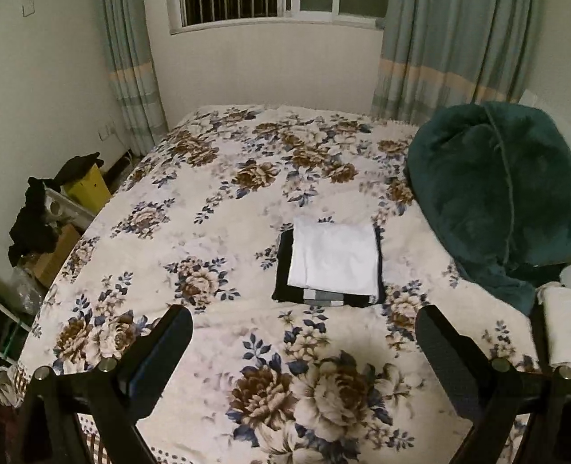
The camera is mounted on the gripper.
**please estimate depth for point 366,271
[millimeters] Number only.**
636

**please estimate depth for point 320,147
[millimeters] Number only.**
1068

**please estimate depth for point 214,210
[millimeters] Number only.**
834

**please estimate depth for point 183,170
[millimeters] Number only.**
984

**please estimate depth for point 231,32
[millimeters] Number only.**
1252

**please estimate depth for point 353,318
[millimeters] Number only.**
636

